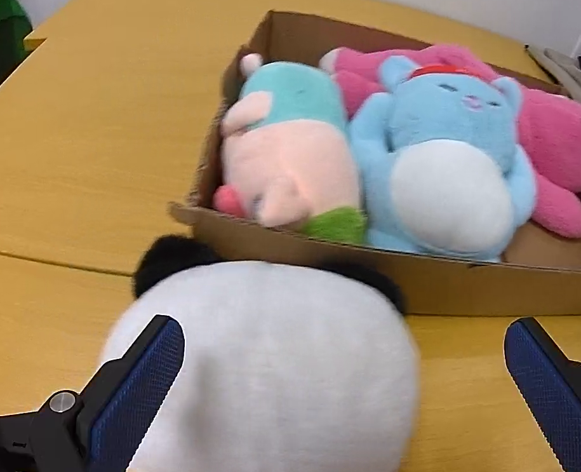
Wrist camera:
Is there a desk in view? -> Yes.
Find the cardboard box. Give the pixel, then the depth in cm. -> (477,282), 24.8 cm
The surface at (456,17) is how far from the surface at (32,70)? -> ~94.2 cm.
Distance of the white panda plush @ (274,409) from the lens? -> ~13.4 cm.
